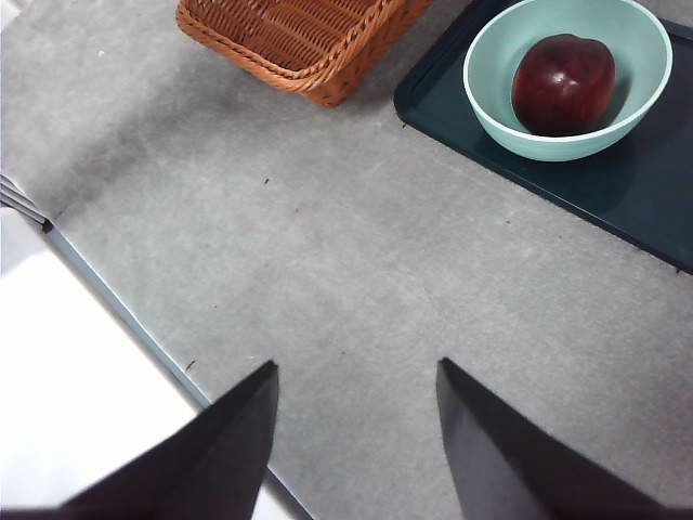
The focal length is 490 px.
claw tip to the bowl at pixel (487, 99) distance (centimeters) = 28
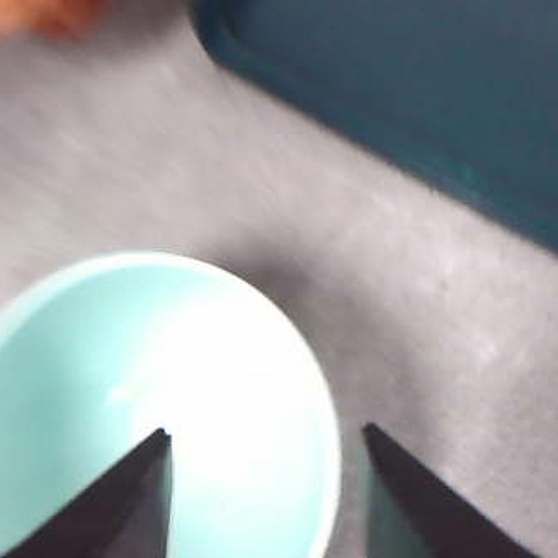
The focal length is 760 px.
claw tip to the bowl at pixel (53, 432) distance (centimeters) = 15
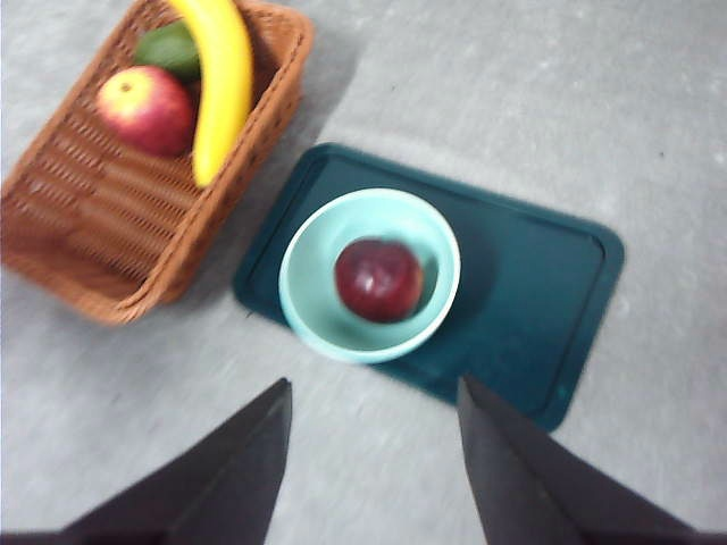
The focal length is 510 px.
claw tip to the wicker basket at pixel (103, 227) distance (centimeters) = 42
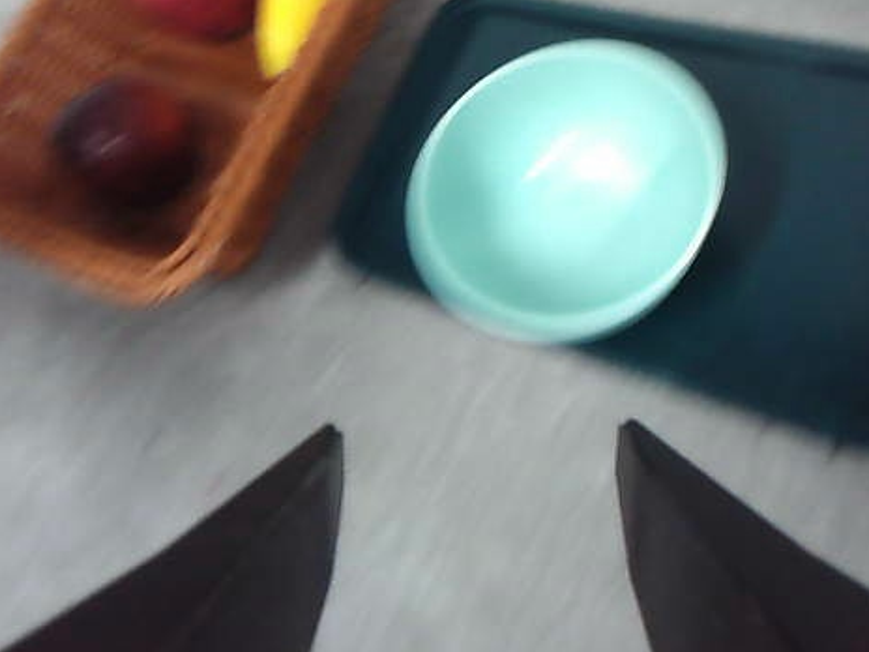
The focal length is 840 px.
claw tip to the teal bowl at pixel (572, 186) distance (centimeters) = 27
